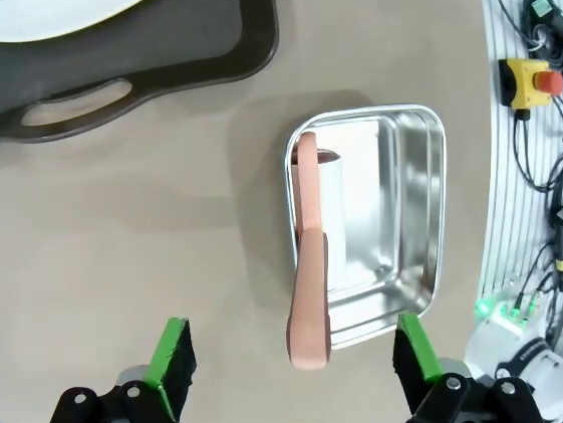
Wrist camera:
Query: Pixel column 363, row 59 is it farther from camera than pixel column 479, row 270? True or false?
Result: False.
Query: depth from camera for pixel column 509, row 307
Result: About 62.1cm.
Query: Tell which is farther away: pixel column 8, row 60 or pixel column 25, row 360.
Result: Pixel column 25, row 360.
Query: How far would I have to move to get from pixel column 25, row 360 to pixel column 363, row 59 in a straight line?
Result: About 40.5cm.
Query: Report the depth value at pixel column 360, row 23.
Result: About 26.6cm.
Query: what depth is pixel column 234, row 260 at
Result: About 29.6cm.
